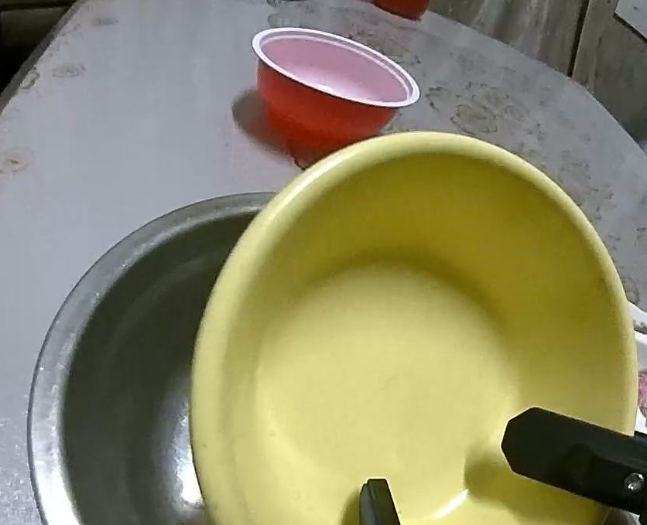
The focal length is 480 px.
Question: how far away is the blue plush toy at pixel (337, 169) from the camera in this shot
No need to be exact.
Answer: I can't spot any blue plush toy.

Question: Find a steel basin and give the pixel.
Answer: (117, 383)

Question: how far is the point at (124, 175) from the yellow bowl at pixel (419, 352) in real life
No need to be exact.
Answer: It's about 0.19 m.

